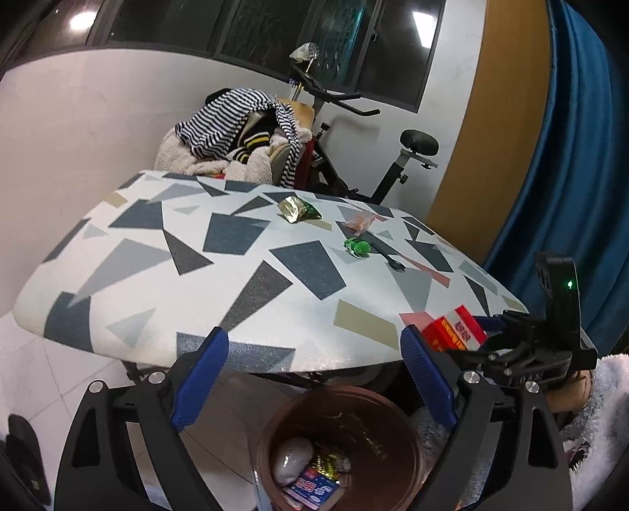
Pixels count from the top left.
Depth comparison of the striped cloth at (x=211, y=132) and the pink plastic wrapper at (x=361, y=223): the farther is the striped cloth.
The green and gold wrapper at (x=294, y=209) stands 0.034m high.
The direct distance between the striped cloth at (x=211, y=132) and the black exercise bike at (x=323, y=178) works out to 0.716m.
